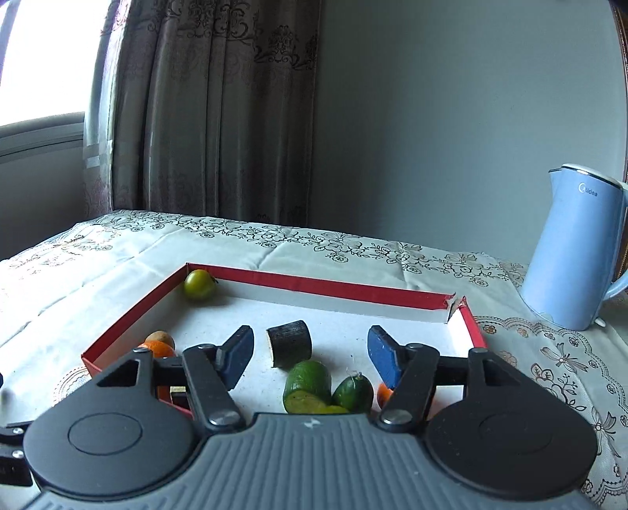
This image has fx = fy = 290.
(1) Tell me the depth offset from the dark cut chunk @ (289, 343) to the green round fruit @ (199, 285). (Unit: centimeters) Roughly is fine. Answer in JSON.
Solution: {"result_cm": 8}
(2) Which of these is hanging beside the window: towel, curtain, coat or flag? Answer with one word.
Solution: Curtain
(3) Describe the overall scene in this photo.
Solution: A table with a patterned, pale cloth holds a shallow red-rimmed box containing several fruit- or vegetable-like items, with a blue jug standing off to the right. A dark gripper with blue-tipped fingers reaches in from the bottom of the view. Behind the table are a grey curtain, part of a bright window and a plain wall.
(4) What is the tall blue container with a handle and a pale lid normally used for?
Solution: It is normally used for holding and pouring liquids such as water.
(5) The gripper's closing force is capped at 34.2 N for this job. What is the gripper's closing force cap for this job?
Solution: 34.2 N
